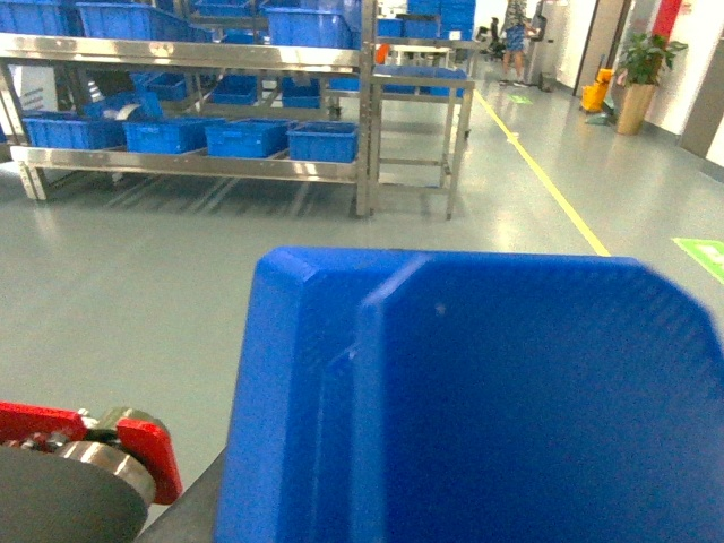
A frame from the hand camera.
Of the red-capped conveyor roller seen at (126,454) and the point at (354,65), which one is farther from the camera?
the point at (354,65)
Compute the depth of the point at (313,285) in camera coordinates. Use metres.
0.068 metres
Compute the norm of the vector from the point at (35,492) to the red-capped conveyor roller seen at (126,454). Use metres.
0.065 metres
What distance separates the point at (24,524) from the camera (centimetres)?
29.0 centimetres
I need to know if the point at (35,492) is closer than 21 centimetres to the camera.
no
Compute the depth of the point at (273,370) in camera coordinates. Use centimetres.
6.7 centimetres
